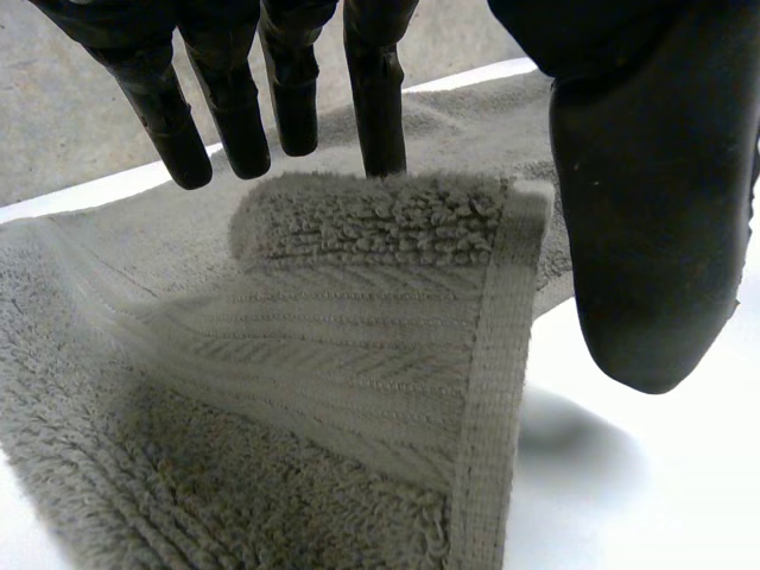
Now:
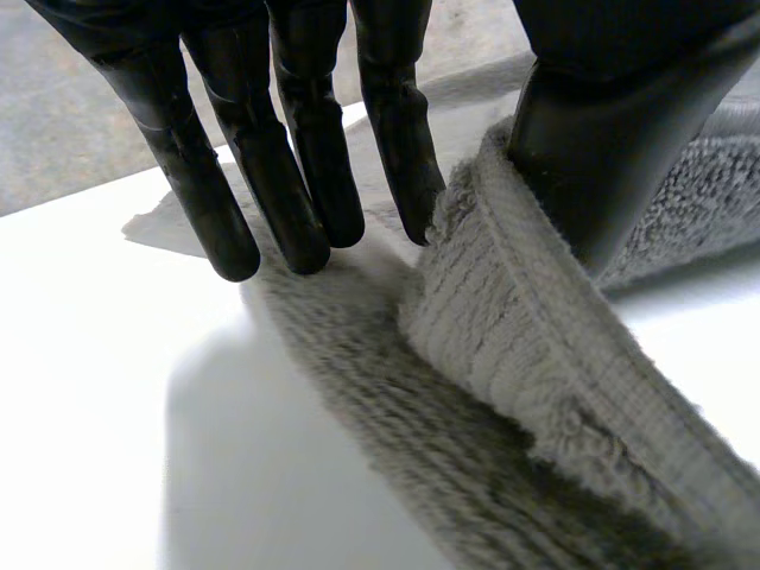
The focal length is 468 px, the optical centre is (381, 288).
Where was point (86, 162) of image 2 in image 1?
out of view
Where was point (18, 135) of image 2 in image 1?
out of view
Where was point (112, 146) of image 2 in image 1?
out of view
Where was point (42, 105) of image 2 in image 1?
out of view
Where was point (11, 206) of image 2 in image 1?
out of view
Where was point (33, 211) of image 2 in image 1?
out of view
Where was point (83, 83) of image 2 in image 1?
out of view
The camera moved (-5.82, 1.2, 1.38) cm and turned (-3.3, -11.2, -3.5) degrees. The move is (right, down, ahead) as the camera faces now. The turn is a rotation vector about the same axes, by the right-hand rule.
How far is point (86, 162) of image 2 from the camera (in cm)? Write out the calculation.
Match in image 1: out of view, so can't triangulate
Depth by eye ~ 58.5 cm
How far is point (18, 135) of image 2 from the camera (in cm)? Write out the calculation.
Match in image 1: out of view, so can't triangulate
Depth by eye ~ 54.9 cm
